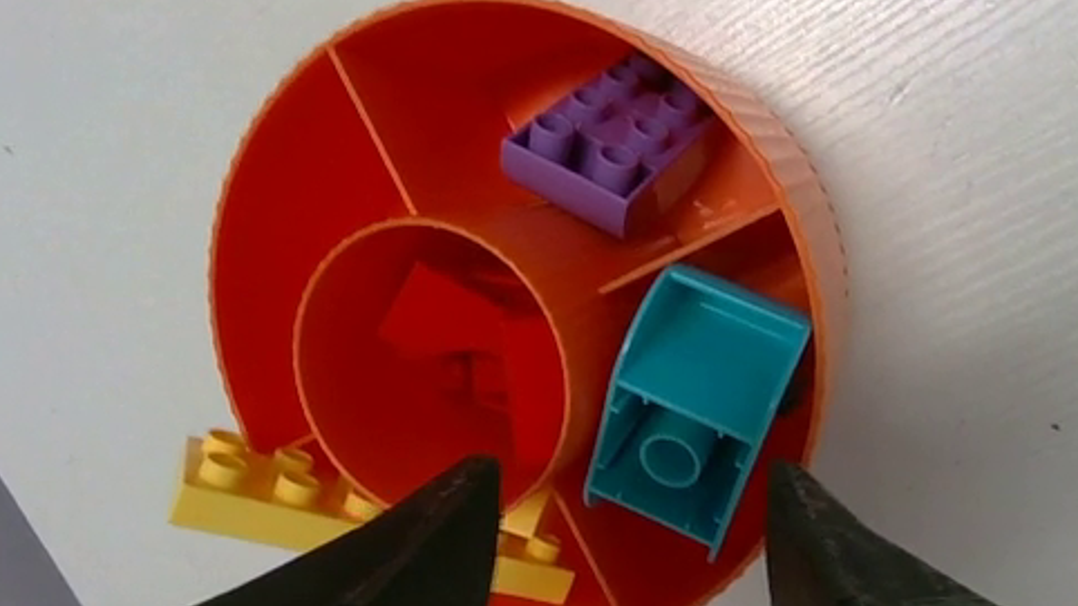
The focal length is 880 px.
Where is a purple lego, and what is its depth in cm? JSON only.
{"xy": [616, 150], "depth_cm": 19.0}
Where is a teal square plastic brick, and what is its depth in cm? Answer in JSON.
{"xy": [710, 356], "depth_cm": 17.6}
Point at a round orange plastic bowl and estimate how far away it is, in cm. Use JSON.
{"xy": [367, 195], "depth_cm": 22.5}
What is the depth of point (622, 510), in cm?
20.8
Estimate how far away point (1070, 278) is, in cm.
24.4
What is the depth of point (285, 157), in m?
0.201
